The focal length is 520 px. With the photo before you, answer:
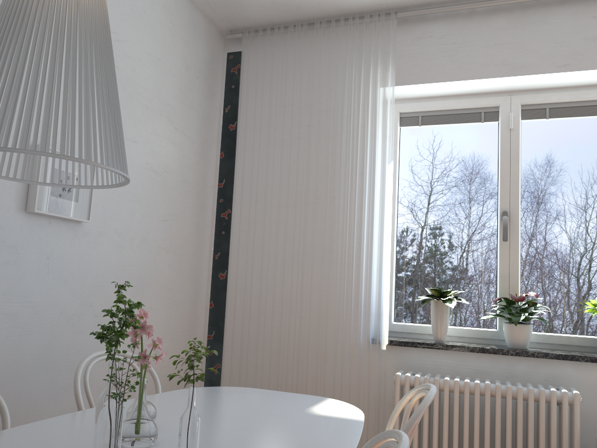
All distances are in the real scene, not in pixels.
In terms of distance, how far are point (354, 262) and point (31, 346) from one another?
66.9 inches

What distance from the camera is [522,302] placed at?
9.82ft

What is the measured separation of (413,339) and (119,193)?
5.98 ft

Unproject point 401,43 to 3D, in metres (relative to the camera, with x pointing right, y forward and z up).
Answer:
(0.63, 3.15, 1.16)

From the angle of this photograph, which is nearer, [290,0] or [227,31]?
[290,0]

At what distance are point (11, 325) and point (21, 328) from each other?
0.05m

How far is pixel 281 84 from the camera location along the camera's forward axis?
331cm

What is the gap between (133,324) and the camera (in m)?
1.19

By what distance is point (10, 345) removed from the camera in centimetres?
198

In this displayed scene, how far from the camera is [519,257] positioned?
300cm

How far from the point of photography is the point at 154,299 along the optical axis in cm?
286

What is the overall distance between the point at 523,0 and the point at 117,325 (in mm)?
2794

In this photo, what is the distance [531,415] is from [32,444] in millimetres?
2173

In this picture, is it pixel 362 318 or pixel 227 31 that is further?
pixel 227 31

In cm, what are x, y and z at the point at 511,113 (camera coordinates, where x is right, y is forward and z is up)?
(127, 308, 71)

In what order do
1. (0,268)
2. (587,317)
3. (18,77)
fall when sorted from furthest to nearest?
(587,317)
(0,268)
(18,77)

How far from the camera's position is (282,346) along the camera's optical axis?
3091 mm

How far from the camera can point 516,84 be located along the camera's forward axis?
9.89 feet

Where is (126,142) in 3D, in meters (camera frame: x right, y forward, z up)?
(-0.87, 2.61, 0.46)

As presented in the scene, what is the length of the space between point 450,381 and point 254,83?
2173 millimetres

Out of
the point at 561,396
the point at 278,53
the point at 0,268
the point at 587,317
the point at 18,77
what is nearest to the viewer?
the point at 18,77

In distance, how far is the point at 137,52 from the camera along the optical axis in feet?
8.83
